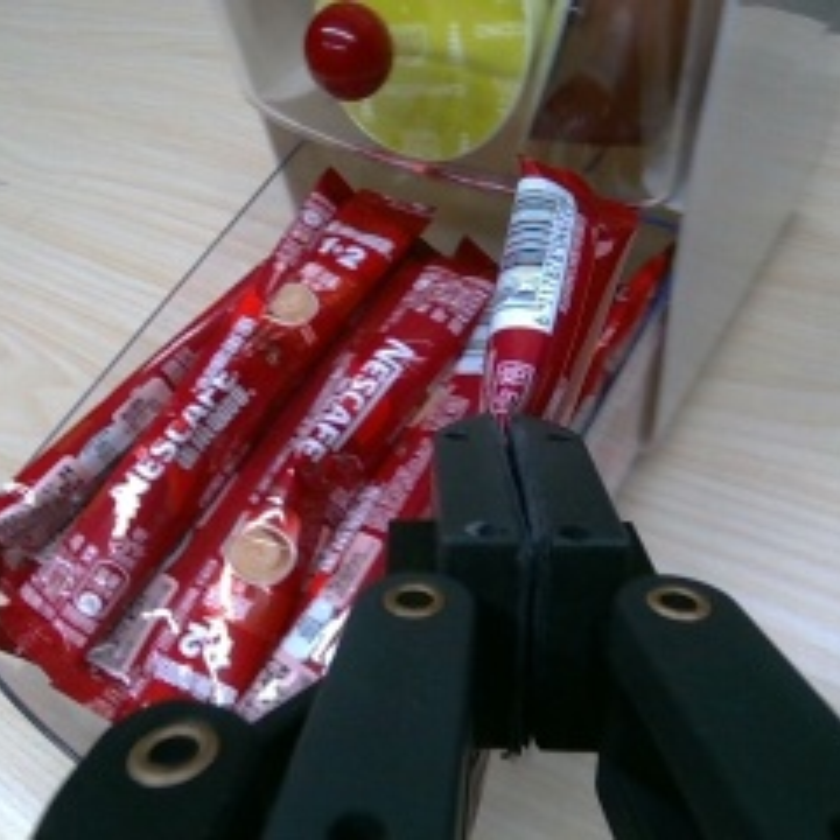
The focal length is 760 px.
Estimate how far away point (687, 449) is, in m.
0.241
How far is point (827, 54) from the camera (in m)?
0.213
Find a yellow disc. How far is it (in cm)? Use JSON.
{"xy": [456, 68], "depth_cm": 15.9}
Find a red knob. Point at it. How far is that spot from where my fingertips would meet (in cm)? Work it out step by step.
Where the fingertips would meet: at (485, 478), depth ~ 11.2 cm
Red knob: at (351, 47), depth ~ 14.1 cm
Ahead = object depth - fingertip depth = 14.1 - 11.2 = 2.9 cm
Right of the fingertips ~ -2.2 cm
Down from the fingertips ~ -7.8 cm
Straight-line distance = sqrt(ahead**2 + right**2 + down**2) = sqrt(2.9**2 + (-2.2)**2 + (-7.8)**2) = 8.6 cm
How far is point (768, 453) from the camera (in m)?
0.237
